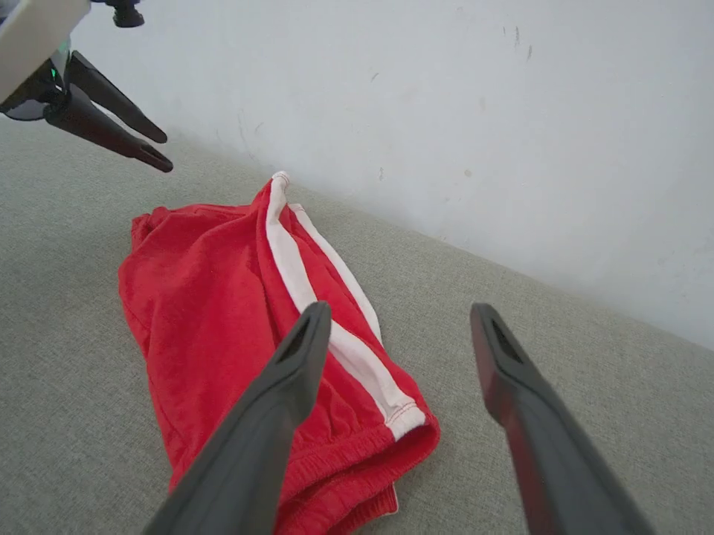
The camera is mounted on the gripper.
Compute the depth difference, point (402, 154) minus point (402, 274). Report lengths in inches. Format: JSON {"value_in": 5.8}
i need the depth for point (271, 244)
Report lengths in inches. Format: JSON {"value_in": 12.4}
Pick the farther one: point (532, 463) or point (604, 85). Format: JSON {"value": "point (604, 85)"}
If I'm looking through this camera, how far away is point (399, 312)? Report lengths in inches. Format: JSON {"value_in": 12.4}
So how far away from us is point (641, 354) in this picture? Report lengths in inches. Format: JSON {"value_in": 12.4}
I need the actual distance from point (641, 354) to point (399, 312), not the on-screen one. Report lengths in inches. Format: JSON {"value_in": 9.4}
